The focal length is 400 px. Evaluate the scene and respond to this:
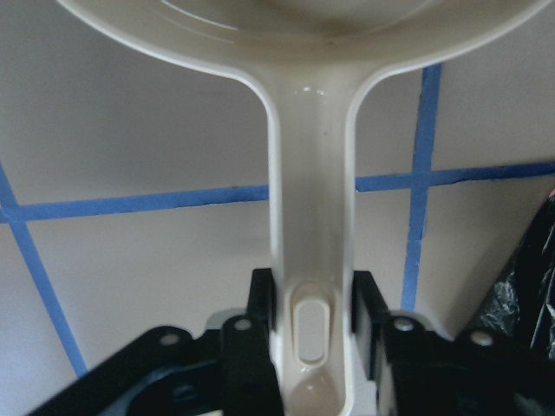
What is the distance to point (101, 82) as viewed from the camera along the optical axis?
0.643ft

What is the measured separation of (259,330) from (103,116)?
15.0cm

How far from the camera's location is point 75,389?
0.08 meters

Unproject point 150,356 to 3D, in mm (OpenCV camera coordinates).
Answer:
(-31, 36, 95)

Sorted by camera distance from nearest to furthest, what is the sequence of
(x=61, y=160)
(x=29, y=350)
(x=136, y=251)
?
(x=61, y=160) → (x=136, y=251) → (x=29, y=350)

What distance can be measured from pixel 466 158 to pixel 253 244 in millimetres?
128

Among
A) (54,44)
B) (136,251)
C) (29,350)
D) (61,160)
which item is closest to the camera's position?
(54,44)

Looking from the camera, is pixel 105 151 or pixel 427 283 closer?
pixel 105 151

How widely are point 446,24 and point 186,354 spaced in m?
0.15

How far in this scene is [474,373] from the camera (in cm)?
9.9

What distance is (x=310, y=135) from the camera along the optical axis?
0.14 metres

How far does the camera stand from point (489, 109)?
0.21m

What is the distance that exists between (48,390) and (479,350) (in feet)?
0.91

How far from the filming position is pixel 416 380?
3.36 inches

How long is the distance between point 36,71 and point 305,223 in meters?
0.15

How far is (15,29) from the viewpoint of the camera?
0.607ft

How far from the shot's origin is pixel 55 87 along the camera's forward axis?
195mm

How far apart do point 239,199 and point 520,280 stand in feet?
0.56

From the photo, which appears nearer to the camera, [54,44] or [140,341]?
[140,341]

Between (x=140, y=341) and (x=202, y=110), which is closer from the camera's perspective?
(x=140, y=341)

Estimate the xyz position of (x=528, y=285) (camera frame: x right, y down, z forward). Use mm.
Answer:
(145, 46, 235)

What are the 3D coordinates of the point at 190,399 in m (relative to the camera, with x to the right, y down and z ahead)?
(-0.023, 0.049, 0.101)

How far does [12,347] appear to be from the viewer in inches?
9.86
